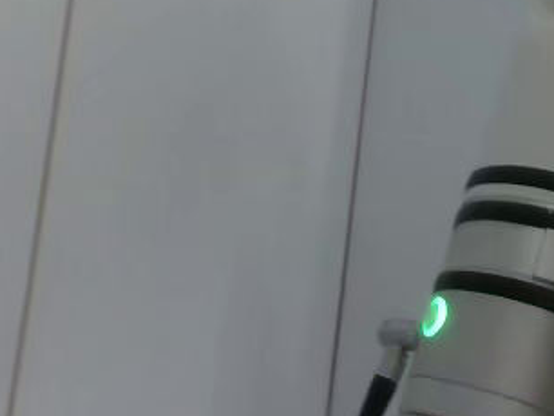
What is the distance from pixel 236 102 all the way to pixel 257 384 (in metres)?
0.235

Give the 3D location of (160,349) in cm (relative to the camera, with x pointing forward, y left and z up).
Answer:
(80.6, 8.5, -10.4)

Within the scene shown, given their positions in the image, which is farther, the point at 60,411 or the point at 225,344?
the point at 225,344

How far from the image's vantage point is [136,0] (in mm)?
768

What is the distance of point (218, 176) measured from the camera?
0.855m

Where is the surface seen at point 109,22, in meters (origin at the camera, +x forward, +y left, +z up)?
(0.747, 0.113, 0.125)

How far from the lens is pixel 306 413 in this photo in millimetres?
977

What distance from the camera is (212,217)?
85.0cm

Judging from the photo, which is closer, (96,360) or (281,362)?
(96,360)

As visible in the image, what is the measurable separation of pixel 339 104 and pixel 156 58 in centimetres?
25.4

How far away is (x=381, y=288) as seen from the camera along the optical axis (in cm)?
99.2

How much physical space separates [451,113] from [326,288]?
194 mm

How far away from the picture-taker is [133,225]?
2.543ft

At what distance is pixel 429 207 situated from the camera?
98.0 cm

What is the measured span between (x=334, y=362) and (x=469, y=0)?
13.82 inches

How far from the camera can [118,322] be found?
30.22 inches

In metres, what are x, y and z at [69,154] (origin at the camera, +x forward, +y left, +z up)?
(0.722, 0.135, 0.035)

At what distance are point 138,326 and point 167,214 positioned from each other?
84mm

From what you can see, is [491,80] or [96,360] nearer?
[96,360]

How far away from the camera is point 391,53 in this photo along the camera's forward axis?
1026mm

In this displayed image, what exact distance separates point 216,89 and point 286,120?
3.95 inches
